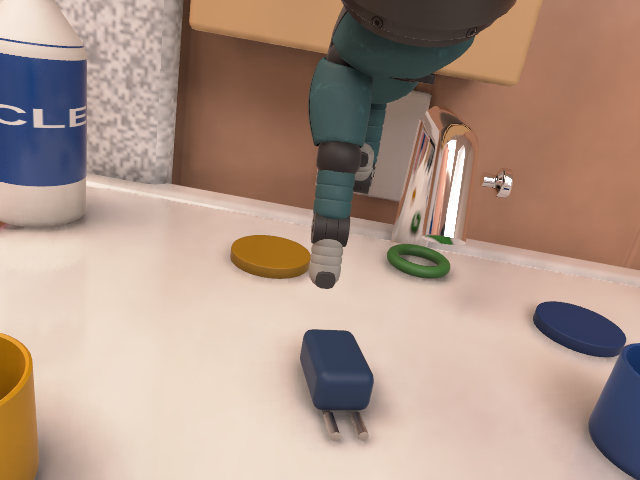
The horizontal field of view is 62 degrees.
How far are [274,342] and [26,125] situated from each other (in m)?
0.267

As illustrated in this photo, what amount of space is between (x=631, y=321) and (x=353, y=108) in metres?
0.415

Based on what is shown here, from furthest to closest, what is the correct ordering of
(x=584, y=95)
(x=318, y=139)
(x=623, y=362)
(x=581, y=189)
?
(x=581, y=189) > (x=584, y=95) > (x=623, y=362) > (x=318, y=139)

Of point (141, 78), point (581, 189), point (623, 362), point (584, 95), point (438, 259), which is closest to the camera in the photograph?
point (623, 362)

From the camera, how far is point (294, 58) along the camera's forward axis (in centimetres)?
63.6

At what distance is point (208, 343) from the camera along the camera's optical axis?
1.141ft

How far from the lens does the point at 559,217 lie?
68.2cm

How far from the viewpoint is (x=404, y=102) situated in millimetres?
638

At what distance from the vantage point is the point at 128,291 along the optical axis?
0.391m

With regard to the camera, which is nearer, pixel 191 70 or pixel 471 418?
pixel 471 418

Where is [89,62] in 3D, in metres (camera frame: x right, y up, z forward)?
(-0.248, 0.191, 0.572)

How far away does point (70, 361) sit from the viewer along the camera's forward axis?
0.309m

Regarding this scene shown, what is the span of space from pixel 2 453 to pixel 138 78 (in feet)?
1.500

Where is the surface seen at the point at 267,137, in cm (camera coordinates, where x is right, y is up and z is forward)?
(-6.7, 13.0, 67.3)

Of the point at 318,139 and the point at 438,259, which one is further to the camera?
the point at 438,259

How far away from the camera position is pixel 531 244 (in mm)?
698

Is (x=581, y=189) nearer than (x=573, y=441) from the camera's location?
No

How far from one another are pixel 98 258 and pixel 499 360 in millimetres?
322

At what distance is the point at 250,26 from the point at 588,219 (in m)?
0.485

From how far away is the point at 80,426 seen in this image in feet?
0.869

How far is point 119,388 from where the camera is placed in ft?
0.967

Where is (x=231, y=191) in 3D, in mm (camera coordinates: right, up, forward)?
(-117, 64, 703)

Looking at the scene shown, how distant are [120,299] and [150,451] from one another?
5.84 inches
